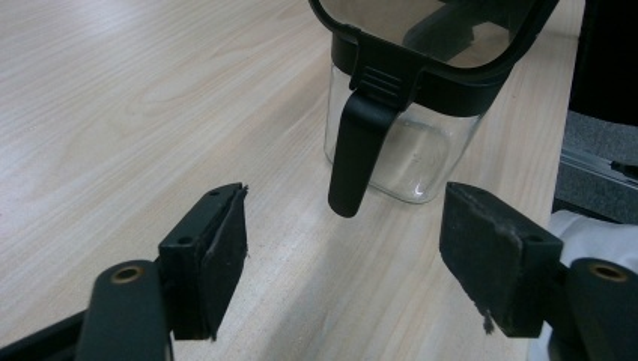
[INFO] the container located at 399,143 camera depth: 154mm
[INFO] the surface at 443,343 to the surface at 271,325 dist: 75mm
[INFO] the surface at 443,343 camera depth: 140mm
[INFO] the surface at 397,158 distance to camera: 160mm
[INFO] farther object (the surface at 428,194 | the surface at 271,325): The surface at 428,194
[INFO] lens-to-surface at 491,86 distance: 121mm
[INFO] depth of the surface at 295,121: 222mm
